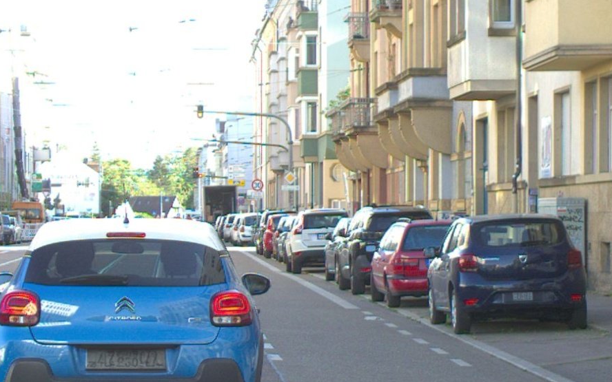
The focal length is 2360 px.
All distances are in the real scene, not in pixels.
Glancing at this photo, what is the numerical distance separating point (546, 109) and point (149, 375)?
36.4 m

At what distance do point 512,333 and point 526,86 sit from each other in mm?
19549

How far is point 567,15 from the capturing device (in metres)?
40.3

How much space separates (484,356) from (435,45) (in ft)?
137

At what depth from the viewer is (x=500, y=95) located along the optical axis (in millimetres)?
50430

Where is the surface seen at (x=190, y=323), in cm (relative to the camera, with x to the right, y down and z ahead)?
(-67, 77, 1371)

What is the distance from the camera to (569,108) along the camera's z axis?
4645cm

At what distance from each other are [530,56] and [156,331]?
37.3 meters

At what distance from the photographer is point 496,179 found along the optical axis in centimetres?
5771

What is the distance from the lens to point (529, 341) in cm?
2957

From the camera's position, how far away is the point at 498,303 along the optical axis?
97.4 ft

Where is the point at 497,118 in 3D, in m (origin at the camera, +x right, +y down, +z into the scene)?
(4.62, -1.74, 57.49)

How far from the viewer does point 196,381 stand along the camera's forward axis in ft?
44.7

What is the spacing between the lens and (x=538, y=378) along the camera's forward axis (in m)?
23.8

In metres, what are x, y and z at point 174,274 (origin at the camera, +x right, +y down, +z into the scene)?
(-0.77, 0.49, 13.83)

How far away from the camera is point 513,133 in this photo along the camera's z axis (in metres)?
54.6

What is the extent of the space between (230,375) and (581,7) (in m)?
26.4
